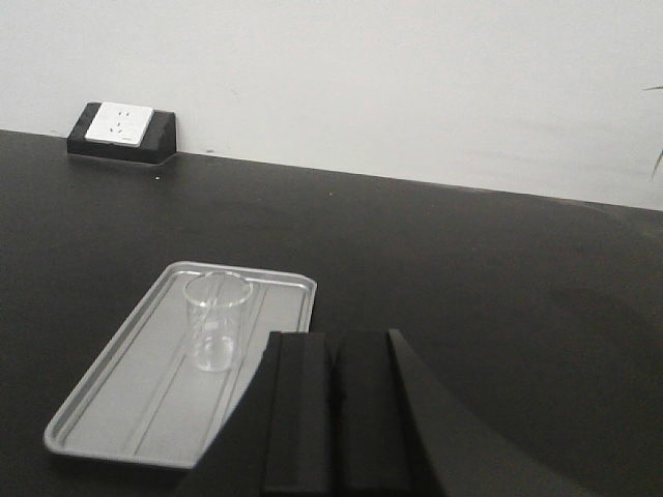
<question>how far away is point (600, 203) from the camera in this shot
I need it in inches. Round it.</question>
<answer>around 36 in</answer>
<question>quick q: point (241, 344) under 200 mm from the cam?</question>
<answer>no</answer>
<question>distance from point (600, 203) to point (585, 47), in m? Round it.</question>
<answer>around 0.27 m</answer>
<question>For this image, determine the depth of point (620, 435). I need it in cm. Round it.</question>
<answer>around 37 cm</answer>
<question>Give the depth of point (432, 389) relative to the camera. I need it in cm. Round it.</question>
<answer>around 9 cm</answer>
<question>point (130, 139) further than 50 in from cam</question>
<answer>no</answer>
